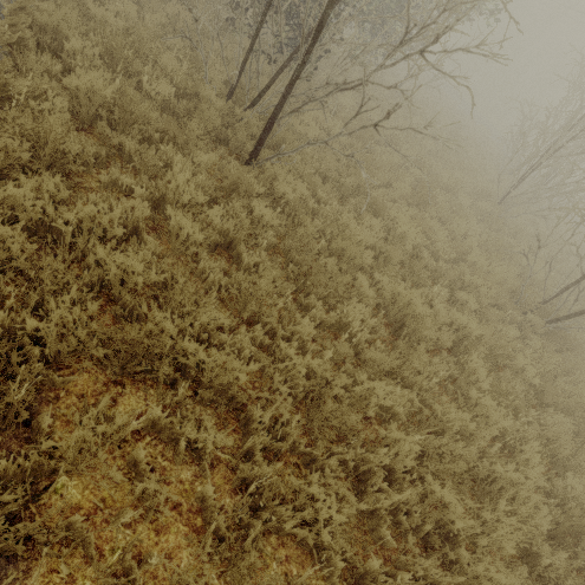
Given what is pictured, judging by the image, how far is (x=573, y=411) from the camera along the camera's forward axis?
7.10 meters

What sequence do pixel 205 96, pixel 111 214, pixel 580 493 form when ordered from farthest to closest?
pixel 205 96
pixel 580 493
pixel 111 214

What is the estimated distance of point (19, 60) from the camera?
4900 mm

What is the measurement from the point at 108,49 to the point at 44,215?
429cm

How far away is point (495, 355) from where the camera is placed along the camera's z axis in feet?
22.1

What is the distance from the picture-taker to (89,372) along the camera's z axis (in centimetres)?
311

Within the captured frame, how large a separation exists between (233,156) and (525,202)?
11.4 metres

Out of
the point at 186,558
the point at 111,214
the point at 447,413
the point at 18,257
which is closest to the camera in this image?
the point at 186,558

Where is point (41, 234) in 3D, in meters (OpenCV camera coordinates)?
(-2.55, -0.58, 3.74)

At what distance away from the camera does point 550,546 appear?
15.3 feet

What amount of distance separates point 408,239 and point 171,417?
6.09 metres

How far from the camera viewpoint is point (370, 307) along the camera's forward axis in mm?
5369

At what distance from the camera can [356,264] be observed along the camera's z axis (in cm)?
611

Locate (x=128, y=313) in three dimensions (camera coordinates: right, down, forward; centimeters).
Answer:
(-161, 22, 360)

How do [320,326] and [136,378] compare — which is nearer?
[136,378]

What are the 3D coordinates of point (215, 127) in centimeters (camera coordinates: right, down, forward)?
(-139, -292, 692)

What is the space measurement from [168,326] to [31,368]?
1.04 metres

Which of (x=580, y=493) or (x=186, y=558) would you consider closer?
(x=186, y=558)

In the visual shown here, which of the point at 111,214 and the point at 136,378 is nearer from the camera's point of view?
the point at 136,378

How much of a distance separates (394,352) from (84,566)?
13.7 ft

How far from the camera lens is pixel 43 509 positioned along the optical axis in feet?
7.70

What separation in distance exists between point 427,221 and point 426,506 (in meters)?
7.06

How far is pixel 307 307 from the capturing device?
5210mm
